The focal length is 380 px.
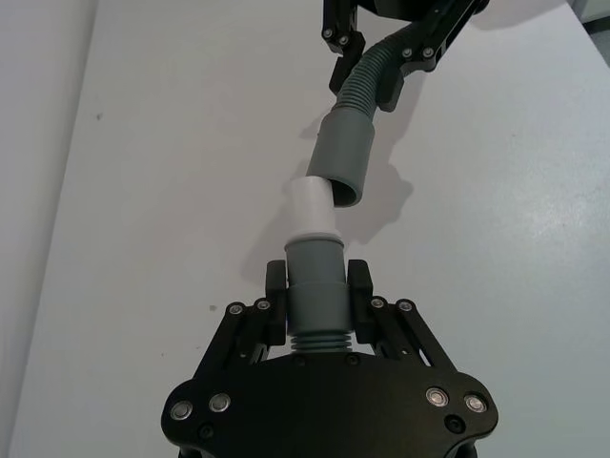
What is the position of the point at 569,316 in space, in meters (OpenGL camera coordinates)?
(0.157, -0.051, -0.220)

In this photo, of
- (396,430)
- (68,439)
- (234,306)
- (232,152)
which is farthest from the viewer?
(232,152)

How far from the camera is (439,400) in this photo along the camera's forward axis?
9.4 cm

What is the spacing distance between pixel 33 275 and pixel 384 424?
313 mm

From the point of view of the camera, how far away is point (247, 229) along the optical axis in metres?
0.278

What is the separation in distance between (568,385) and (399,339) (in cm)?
14.6

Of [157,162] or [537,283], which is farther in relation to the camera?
[157,162]

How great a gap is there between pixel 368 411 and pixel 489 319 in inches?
6.62

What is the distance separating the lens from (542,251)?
237 mm

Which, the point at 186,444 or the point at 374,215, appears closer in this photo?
the point at 186,444

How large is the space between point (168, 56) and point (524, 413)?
1.355 ft

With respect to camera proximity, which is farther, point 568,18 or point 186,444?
point 568,18

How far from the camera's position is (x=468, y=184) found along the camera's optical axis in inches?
10.18

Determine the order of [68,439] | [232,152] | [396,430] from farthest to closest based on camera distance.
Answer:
[232,152], [68,439], [396,430]

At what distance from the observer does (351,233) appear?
0.860 feet

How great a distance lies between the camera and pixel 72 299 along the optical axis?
274mm

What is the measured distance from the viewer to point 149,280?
274 millimetres

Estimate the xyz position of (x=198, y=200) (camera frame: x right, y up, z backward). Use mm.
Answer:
(-84, 24, -300)

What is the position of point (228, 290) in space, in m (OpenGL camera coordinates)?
(-0.052, -0.041, -0.259)

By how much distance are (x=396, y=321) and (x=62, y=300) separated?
25.5cm

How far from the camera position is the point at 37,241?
30.9 cm

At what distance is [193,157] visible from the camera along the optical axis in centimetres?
32.1

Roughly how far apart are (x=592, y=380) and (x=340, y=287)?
0.166 meters
